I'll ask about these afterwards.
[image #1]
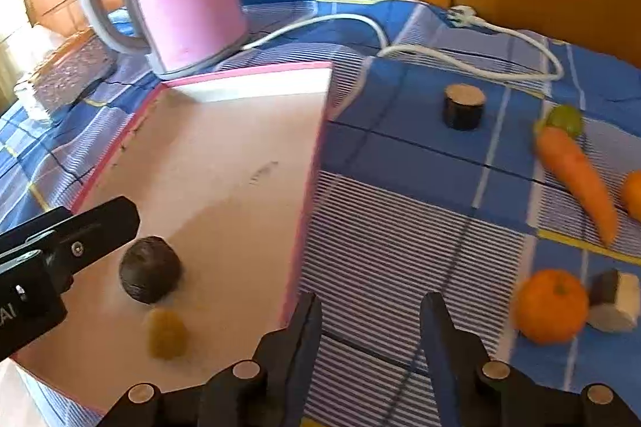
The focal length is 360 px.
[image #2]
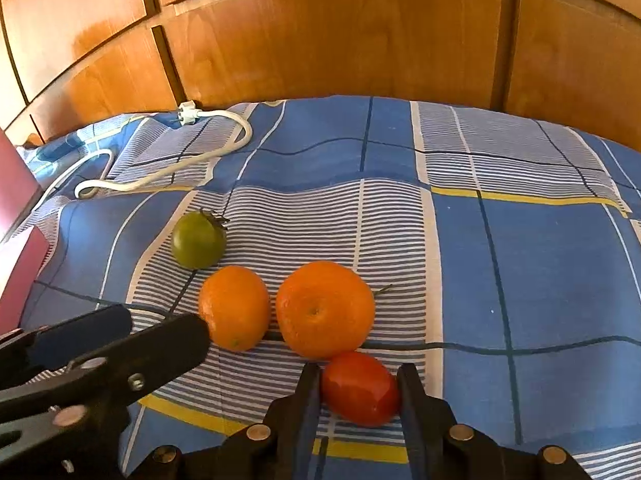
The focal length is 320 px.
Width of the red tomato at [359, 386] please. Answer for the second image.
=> I'd estimate 1.2 in.
